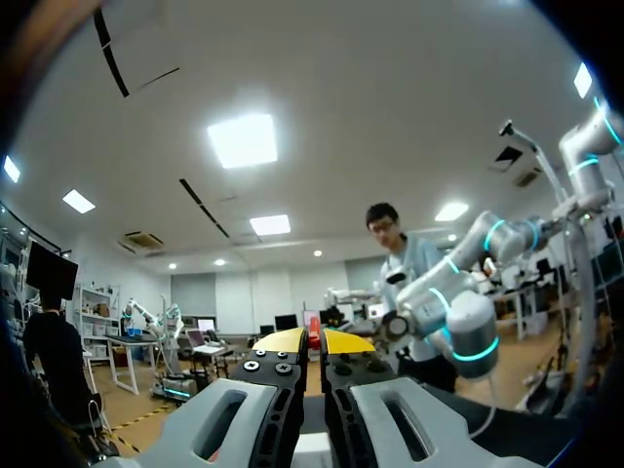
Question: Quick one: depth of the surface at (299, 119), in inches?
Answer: 63.0 in.

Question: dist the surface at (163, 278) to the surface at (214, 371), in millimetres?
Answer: ~3493 mm

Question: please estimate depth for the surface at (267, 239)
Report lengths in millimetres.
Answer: The surface at (267, 239) sits about 3914 mm away.

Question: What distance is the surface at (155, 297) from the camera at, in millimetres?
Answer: It's about 4319 mm away.

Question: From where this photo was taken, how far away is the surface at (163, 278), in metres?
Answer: Close to 4.893 m.

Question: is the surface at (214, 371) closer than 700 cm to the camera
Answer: Yep.

